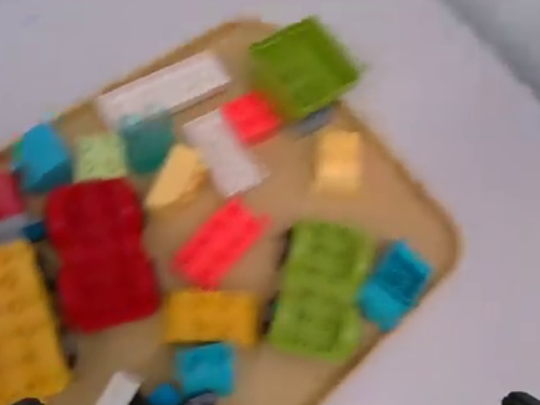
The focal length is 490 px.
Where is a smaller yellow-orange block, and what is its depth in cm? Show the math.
Pixel: (209, 318)
Endpoints: (164, 316), (259, 319)
Size in pixels = √((259 − 164)² + (319 − 316)²) = 95 px
Real size ≈ 6.1 cm
Depth = focal length × real size ÷ size in pixels = 490 × 6.1 ÷ 95 = 31.5 cm
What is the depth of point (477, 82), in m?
0.45
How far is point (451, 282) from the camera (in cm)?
37.9
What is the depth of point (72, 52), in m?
0.38
